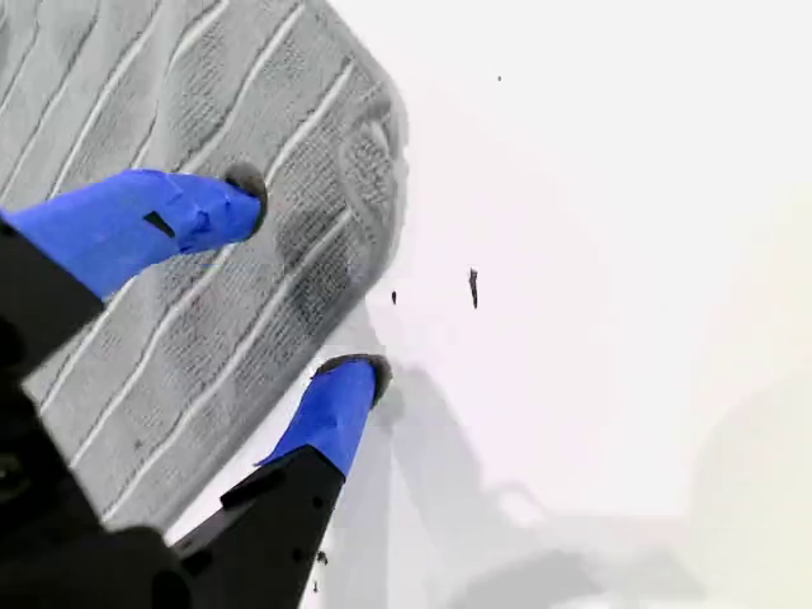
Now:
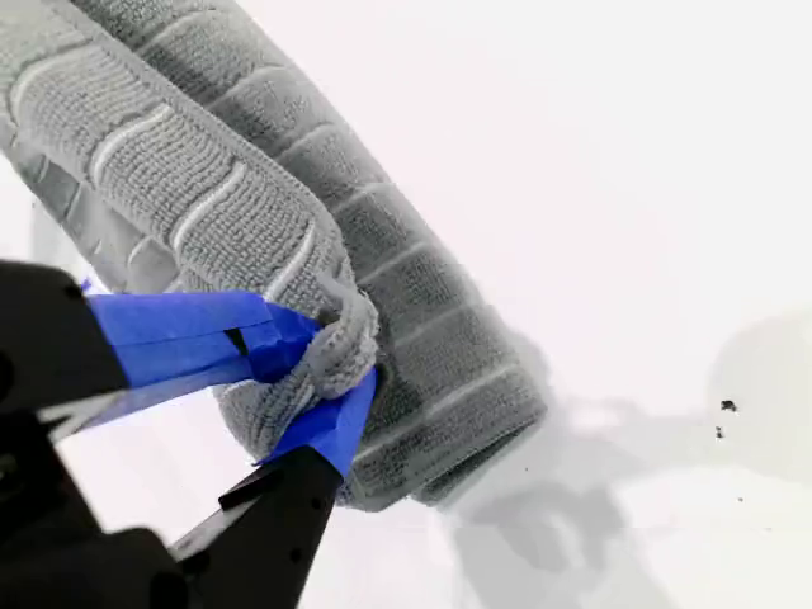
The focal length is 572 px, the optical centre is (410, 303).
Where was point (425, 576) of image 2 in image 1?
out of view
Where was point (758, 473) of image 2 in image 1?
out of view
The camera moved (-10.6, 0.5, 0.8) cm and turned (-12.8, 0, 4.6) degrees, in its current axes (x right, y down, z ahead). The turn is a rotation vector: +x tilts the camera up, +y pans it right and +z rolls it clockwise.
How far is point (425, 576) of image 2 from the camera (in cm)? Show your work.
Same point in image 1: out of view, so can't triangulate
Estimated depth ≈ 23.8 cm
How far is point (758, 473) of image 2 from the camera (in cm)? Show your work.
Same point in image 1: out of view, so can't triangulate
Estimated depth ≈ 17.1 cm
